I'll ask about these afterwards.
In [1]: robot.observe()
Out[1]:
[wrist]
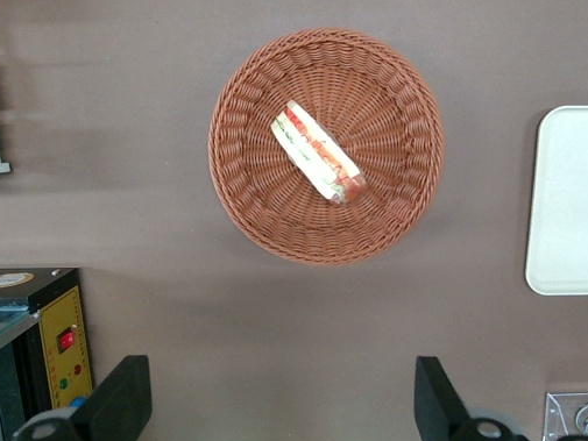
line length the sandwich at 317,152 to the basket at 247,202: 5.3 in.
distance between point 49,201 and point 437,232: 21.7 in.
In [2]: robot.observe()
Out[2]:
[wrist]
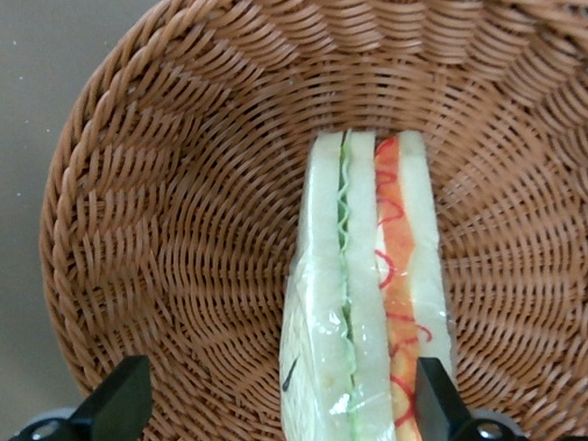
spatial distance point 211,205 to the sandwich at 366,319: 4.5 in.
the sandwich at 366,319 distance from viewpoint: 6.0 in.
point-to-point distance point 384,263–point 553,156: 4.2 in.
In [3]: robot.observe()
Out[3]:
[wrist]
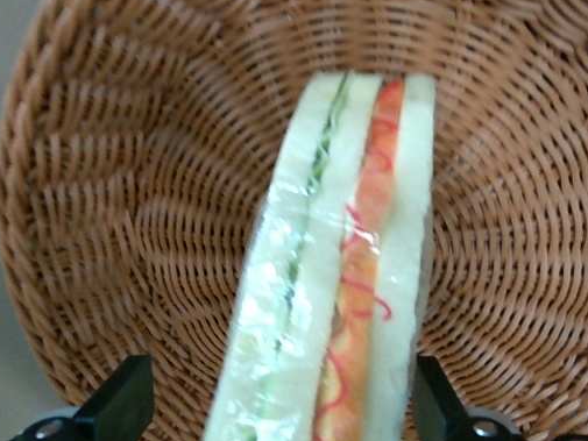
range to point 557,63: 6.6 in.
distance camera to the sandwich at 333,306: 4.8 in.
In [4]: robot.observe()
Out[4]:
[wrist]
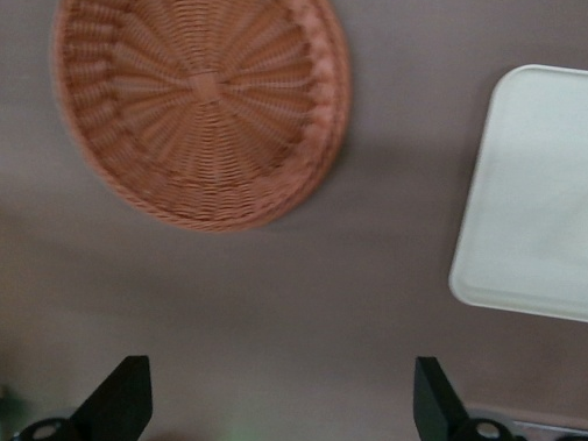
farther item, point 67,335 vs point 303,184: Point 67,335.
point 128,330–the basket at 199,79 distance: 13.9 in.
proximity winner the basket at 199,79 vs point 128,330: The basket at 199,79.
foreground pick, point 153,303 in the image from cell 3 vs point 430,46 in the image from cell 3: Point 430,46 in the image from cell 3.
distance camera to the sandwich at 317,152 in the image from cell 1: 20.5 in.
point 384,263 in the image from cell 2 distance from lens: 6.3 in.
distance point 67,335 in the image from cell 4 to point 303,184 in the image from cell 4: 16.7 in.
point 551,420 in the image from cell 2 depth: 8.7 in.
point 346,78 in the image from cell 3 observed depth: 6.1 in.
